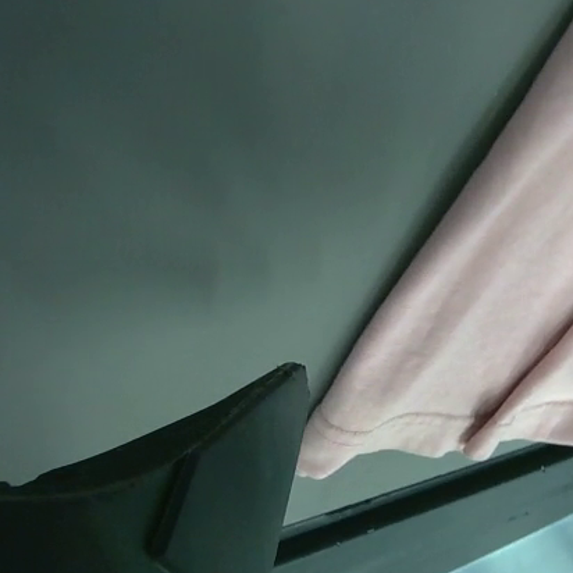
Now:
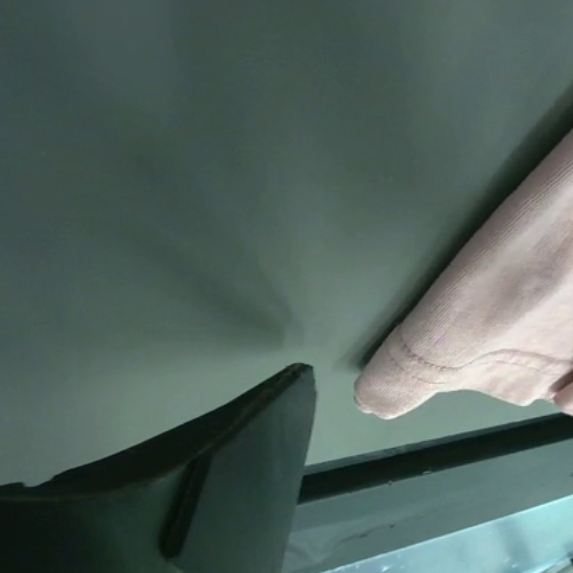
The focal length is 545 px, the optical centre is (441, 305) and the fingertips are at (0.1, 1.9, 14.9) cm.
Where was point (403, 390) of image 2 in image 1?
[328, 454]
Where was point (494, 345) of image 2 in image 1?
[396, 411]
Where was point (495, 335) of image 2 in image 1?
[393, 403]
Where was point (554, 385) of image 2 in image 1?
[461, 438]
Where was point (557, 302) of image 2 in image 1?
[440, 372]
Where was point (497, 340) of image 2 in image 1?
[395, 406]
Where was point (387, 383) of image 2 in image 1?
[315, 450]
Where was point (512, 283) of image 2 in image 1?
[397, 362]
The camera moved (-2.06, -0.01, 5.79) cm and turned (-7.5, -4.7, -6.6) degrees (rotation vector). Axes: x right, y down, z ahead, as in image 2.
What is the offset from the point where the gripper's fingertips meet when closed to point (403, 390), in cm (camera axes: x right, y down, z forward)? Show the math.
Same point in image 1: (328, 454)
Lens distortion: small
Without the rotation = (328, 454) rotated by (7.5, 4.7, 6.6) degrees = (364, 367)
Disparity in x = 364 - 403 = -39 px
Pixels from centre = 364 - 441 = -77 px
Depth = (focal length * move right - pixels from centre * move ahead) / disparity = (545 * (-2.06) - (-77) * 5.79) / (-39) = (-1122.7 - (-445.83)) / (-39) = -676.87 / (-39) = 17.4 cm
Right of the camera = (x - centre x) * depth / focal length = (403 - 441) * 17.4 / 545 = -1.2 cm
Down from the camera = (y - centre y) * depth / focal length = (390 - 305) * 17.4 / 545 = 2.7 cm
From the fingertips = (right, down, depth) - fingertips = (-1.2, 2.7, 17.4) - (0.1, 1.9, 14.9) = (-1.3, 0.8, 2.5) cm
Would closing now pinch that exact spot? no
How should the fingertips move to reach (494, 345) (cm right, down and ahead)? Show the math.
Same point in image 1: (396, 411)
Lens distortion: small
Without the rotation = (396, 411) rotated by (7.5, 4.7, 6.6) degrees = (434, 335)
Disparity in x = 434 - 494 = -60 px
Pixels from centre = 434 - 441 = -7 px
Depth = (focal length * move right - pixels from centre * move ahead) / disparity = (545 * (-2.06) - (-7) * 5.79) / (-60) = (-1122.7 - (-40.53)) / (-60) = -1082.17 / (-60) = 18.0 cm
Right of the camera = (x - centre x) * depth / focal length = (494 - 441) * 18.0 / 545 = 1.8 cm
Down from the camera = (y - centre y) * depth / focal length = (345 - 305) * 18.0 / 545 = 1.3 cm
From the fingertips = (right, down, depth) - fingertips = (1.8, 1.3, 18.0) - (0.1, 1.9, 14.9) = (1.7, -0.6, 3.1) cm
Would closing now pinch that exact spot? no
